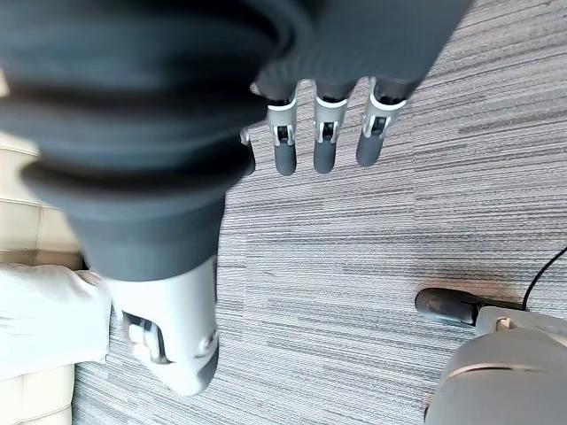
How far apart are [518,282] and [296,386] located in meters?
0.519

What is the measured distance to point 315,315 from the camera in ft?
2.244

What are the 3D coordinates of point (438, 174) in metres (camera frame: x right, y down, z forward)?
(0.347, -0.106, 0.580)

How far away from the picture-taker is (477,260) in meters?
0.535

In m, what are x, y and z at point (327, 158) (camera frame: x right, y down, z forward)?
(0.036, -0.043, 0.177)

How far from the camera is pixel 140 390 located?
994 mm

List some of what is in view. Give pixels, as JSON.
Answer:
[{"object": "cushion", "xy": [49, 314]}]

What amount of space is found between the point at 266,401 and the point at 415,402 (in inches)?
14.23

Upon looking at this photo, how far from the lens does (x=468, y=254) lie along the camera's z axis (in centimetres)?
54.3

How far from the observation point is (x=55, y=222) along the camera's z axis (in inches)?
44.82

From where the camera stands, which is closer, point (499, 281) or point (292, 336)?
point (499, 281)

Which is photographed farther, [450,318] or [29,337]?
[29,337]

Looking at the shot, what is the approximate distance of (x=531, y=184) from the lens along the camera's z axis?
1.654 feet

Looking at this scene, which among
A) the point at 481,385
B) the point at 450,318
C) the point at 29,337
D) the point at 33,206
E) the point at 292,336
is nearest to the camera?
the point at 481,385

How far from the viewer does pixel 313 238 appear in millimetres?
705

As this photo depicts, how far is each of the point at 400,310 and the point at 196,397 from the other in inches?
26.17

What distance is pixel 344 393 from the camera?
63.4 cm

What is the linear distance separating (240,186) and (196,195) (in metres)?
0.806
